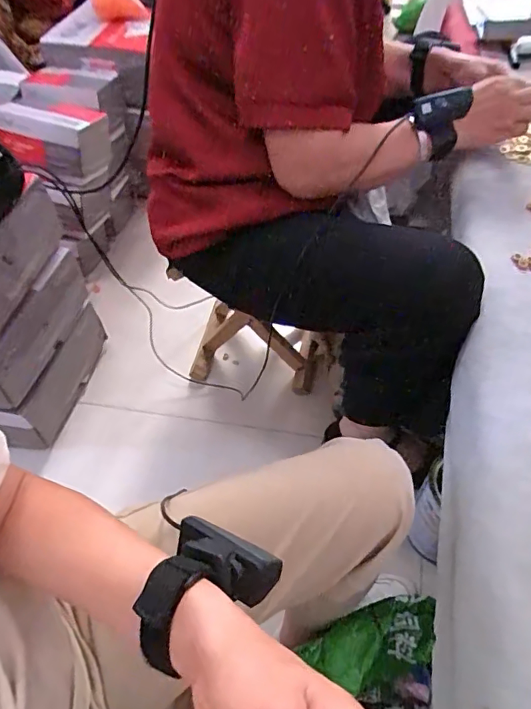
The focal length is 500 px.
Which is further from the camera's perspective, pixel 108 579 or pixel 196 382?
pixel 196 382

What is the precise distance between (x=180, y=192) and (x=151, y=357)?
16.20 inches

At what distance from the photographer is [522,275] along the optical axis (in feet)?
2.00

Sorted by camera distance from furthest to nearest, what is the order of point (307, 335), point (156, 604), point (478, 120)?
point (307, 335)
point (478, 120)
point (156, 604)

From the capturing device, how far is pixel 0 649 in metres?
0.31

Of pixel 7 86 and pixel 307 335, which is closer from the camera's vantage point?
pixel 307 335

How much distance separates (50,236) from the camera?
0.90 m

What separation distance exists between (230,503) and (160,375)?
644 millimetres

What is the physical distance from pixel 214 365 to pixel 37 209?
43.7 cm

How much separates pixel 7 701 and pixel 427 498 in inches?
23.36

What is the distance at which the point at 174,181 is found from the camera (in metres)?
0.72

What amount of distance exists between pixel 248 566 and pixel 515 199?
0.64 m

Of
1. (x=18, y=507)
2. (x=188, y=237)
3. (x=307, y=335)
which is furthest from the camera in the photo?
(x=307, y=335)

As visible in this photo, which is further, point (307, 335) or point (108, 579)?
point (307, 335)

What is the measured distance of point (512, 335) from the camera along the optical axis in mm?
549

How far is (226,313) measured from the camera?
1.12 metres

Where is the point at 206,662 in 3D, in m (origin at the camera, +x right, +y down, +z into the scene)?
(-0.030, 0.155, 0.233)

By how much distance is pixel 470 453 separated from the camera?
1.608 feet

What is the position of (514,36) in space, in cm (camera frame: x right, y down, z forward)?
(47.0, -58.7, 99.0)

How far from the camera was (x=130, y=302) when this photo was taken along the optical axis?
3.894ft

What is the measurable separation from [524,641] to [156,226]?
2.273ft

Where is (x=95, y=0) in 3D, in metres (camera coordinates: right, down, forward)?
(-0.408, -0.840, 1.314)

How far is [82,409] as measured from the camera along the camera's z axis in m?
0.99
